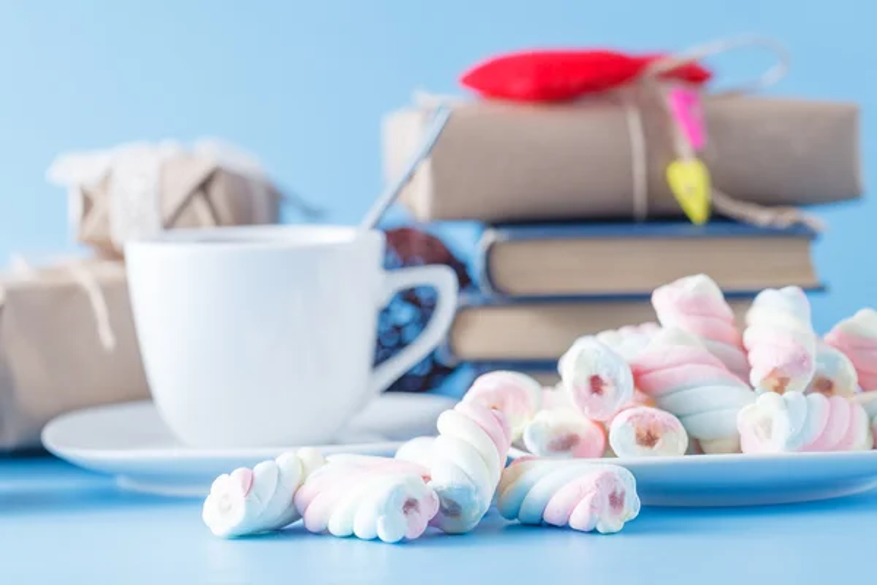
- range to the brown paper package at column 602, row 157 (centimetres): 88.9
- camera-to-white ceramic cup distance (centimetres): 74.2
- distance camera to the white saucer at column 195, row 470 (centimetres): 71.8
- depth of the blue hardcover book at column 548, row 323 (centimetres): 87.3
